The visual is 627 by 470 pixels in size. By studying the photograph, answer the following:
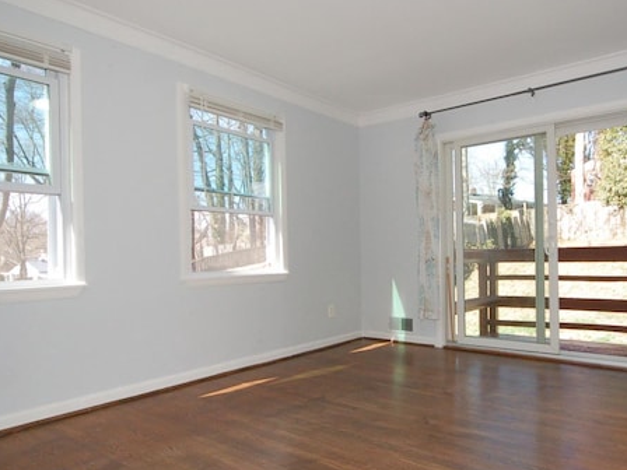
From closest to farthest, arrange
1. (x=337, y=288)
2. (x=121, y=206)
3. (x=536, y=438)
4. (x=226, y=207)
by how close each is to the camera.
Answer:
(x=536, y=438) → (x=121, y=206) → (x=226, y=207) → (x=337, y=288)

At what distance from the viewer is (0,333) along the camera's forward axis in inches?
108

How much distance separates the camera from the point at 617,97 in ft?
11.5

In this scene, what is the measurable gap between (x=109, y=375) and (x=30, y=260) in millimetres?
879

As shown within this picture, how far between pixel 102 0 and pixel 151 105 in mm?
696

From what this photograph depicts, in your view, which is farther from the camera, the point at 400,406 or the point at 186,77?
the point at 186,77

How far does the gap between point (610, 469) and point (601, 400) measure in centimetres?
104

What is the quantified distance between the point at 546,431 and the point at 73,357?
9.32ft

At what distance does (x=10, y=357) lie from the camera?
278 centimetres

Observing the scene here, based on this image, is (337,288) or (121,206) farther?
(337,288)

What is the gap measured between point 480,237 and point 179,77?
3045 millimetres

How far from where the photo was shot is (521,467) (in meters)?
1.92

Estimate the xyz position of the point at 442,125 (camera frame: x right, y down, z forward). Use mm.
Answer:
(1344, -1133, 4612)

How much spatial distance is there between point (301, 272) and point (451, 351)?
168 cm

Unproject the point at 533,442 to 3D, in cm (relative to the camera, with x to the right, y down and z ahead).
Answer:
(112, 106, 217)

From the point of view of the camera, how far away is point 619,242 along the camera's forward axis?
15.6ft

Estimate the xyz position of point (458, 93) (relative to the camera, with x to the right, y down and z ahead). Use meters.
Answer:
(1.46, -1.42, 4.47)

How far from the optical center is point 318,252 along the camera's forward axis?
15.6 ft

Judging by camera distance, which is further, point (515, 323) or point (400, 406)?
point (515, 323)

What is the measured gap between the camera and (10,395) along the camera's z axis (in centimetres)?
276

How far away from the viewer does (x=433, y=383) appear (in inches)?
130

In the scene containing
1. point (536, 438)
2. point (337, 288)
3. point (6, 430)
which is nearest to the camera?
point (536, 438)

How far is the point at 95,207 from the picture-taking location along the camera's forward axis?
317cm
